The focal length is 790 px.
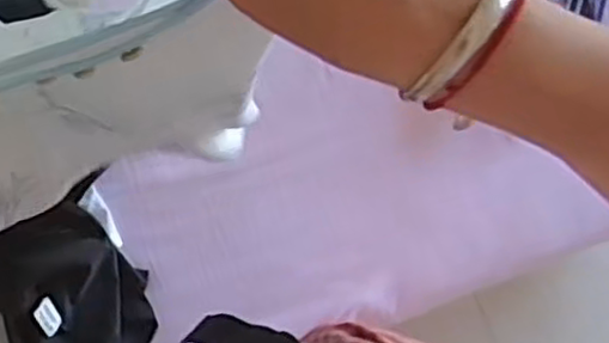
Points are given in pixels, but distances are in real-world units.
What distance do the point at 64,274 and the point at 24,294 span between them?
46 mm

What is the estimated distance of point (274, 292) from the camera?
90.3 centimetres

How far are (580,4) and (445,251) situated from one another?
12.78 inches

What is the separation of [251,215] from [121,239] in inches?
5.84

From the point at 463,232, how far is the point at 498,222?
0.039m

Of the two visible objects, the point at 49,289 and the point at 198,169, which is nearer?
the point at 49,289

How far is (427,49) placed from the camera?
28.1 cm

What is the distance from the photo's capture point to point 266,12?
292 mm

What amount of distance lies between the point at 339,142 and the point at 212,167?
144 millimetres

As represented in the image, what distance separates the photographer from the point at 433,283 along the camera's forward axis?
3.098ft

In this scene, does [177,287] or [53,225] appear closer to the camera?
[53,225]

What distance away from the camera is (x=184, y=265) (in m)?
0.878

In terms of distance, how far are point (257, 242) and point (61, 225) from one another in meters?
0.222

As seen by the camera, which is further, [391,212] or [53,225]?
[391,212]

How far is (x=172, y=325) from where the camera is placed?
0.863 metres

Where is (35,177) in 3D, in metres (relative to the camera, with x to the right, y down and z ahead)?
(-0.255, 0.008, 0.722)

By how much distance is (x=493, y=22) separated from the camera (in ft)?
0.920

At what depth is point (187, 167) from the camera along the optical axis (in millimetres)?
892

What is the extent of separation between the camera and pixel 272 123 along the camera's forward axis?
891mm

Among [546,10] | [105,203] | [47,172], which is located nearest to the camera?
[546,10]

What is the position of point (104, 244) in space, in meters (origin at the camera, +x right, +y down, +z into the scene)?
(-0.210, 0.078, 0.816)

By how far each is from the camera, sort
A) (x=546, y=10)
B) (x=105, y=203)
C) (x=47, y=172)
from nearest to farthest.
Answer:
1. (x=546, y=10)
2. (x=47, y=172)
3. (x=105, y=203)

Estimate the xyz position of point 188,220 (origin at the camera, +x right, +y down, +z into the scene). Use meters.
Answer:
(-0.131, 0.055, 0.885)
